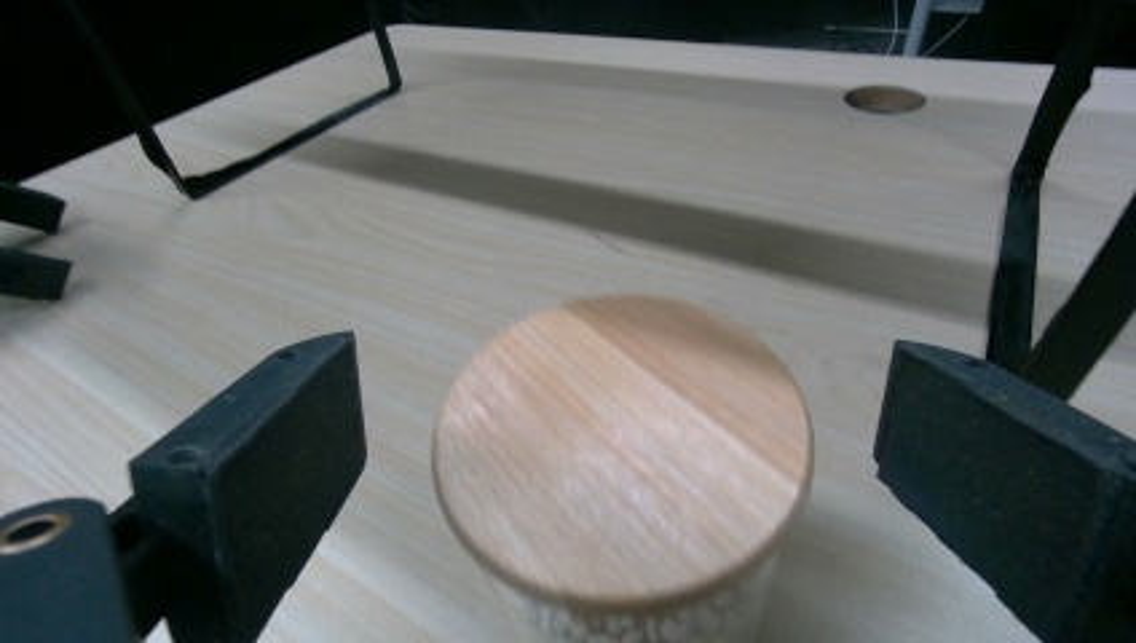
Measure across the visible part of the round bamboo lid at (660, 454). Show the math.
Real size ≈ 6.3 cm
Endpoints: (435, 454), (810, 454)
Size in pixels = 810 − 435 = 375 px
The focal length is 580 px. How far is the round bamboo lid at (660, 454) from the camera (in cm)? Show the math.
Depth = focal length × real size ÷ size in pixels = 580 × 6.3 ÷ 375 = 9.7 cm
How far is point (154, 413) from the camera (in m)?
0.240
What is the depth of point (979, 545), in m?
0.074
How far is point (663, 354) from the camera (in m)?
0.114
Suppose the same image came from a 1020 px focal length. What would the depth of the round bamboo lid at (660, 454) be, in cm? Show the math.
Depth = focal length × real size ÷ size in pixels = 1020 × 6.3 ÷ 375 = 17.1 cm
